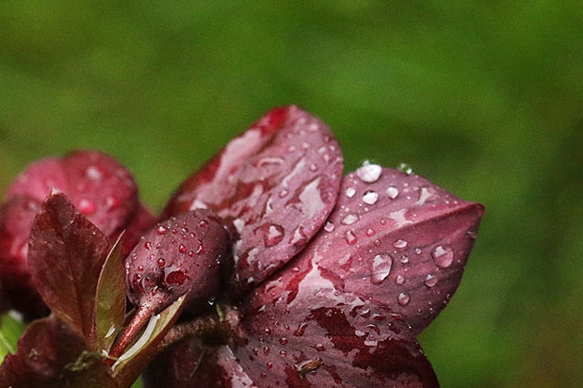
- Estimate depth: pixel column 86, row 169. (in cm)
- Around 28.2 cm.
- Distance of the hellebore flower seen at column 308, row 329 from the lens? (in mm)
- Depth: 246 mm.
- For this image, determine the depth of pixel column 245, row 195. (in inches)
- Estimated at 10.4 in.
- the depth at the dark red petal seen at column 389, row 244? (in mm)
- It's about 249 mm away.
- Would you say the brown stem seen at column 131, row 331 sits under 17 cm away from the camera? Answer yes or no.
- no
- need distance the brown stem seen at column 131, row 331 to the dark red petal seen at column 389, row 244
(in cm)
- Roughly 4.5 cm in a straight line.
